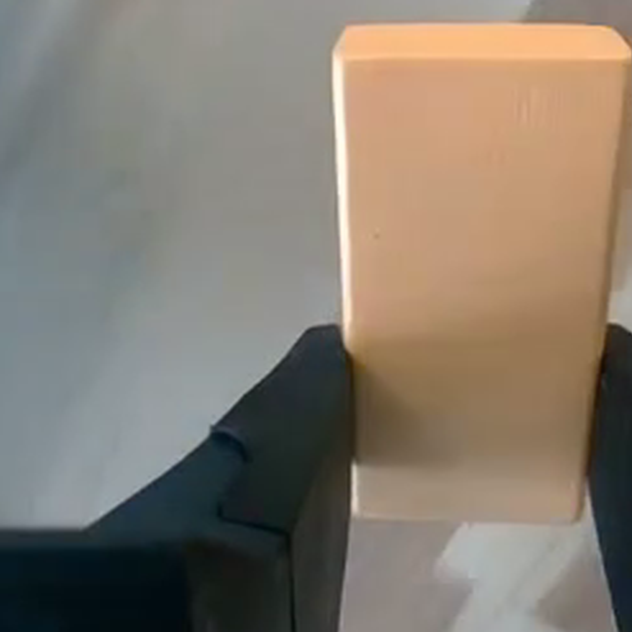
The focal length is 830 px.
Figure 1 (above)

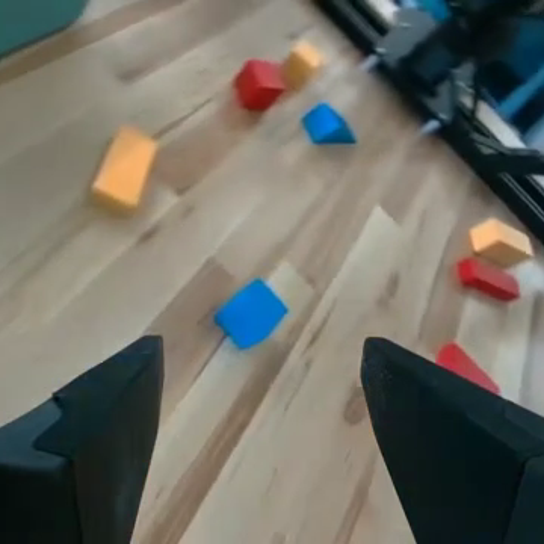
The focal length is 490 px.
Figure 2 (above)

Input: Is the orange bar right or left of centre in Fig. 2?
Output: left
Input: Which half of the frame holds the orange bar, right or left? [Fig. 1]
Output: right
